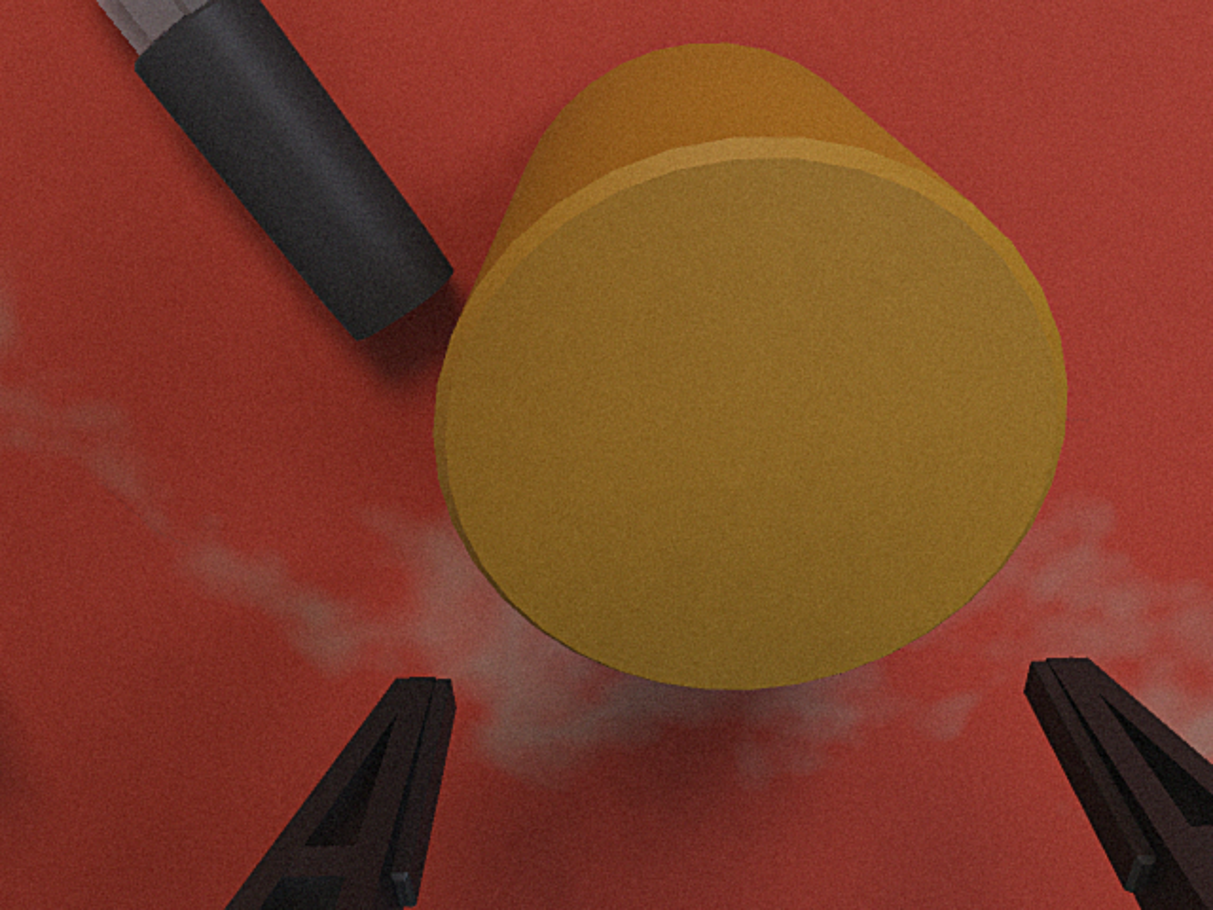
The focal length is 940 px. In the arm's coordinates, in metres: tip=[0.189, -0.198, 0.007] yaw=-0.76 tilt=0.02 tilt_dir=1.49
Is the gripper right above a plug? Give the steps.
Plug: at (287, 154)
Where the gripper would land: (710, 489)
Offset right in the picture ~ -0.050 m
Offset up in the picture ~ 0.056 m
Picture right, in the arm's axes = (cos(yaw), sin(yaw)) = (cos(-0.76), sin(-0.76)) = (0.725, -0.689)
Picture up, in the arm's axes = (-sin(yaw), cos(yaw)) = (0.689, 0.725)
Move = offset right * picture right + offset up * picture up = -0.050 * (0.725, -0.689) + 0.056 * (0.689, 0.725) = (0.002, 0.075) m
Goal = tip + move = (0.189, -0.198) + (0.002, 0.075) = (0.191, -0.123) m
Length of the move = sqrt(0.002**2 + 0.075**2) = 0.075 m
Lined up (within 0.02 m)? 0.075 >= 0.02, so no
